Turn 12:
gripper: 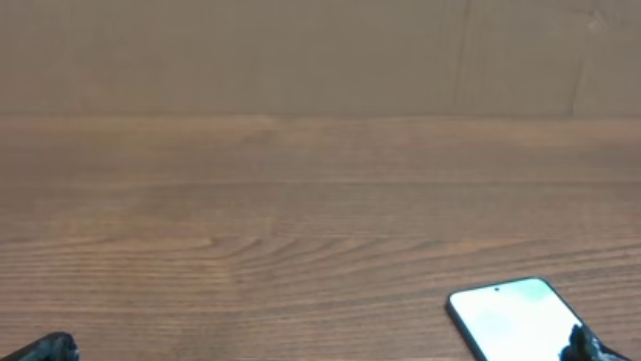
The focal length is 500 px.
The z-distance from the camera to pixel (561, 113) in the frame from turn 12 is 61.5 cm.
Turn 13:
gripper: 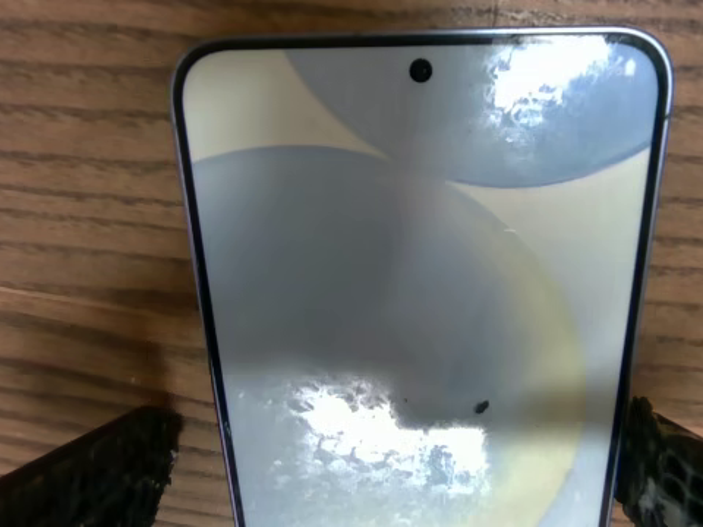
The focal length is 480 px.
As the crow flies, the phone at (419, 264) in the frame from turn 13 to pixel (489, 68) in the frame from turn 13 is 3.1 cm.
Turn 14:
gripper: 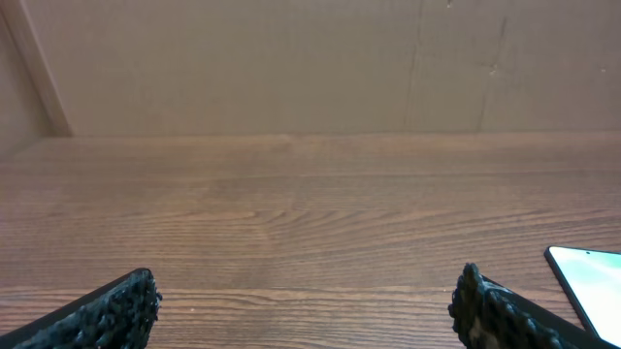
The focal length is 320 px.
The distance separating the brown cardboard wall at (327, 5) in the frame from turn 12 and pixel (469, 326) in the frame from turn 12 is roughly 37.9 cm.
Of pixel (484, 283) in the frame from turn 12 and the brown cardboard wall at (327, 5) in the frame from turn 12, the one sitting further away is the brown cardboard wall at (327, 5) in the frame from turn 12.
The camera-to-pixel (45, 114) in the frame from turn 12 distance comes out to 62.0 cm.
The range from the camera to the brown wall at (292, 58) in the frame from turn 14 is 54.6 cm.
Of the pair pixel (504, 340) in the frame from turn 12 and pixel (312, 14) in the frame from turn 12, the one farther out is pixel (312, 14) in the frame from turn 12.
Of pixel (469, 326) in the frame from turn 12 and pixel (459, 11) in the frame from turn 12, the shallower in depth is pixel (469, 326) in the frame from turn 12.
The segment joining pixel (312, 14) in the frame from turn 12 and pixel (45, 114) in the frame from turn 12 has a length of 35.1 cm.
